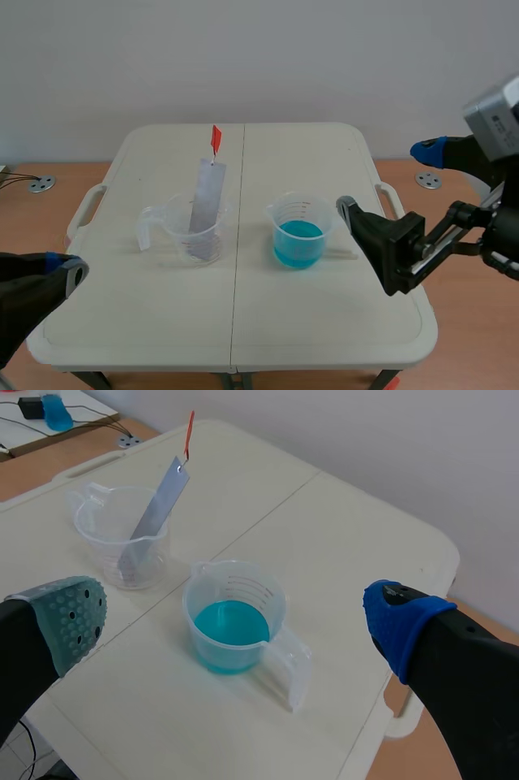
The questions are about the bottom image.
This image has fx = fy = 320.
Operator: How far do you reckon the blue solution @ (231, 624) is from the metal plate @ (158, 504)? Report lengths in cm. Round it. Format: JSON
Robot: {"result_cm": 15}
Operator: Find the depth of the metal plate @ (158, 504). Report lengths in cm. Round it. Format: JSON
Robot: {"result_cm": 34}
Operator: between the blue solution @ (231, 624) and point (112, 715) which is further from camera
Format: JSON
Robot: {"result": "blue solution @ (231, 624)"}
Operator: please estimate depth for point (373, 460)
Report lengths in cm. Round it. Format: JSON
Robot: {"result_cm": 65}
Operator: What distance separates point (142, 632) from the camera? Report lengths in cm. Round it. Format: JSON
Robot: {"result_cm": 34}
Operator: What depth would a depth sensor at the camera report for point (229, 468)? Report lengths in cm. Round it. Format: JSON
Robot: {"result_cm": 55}
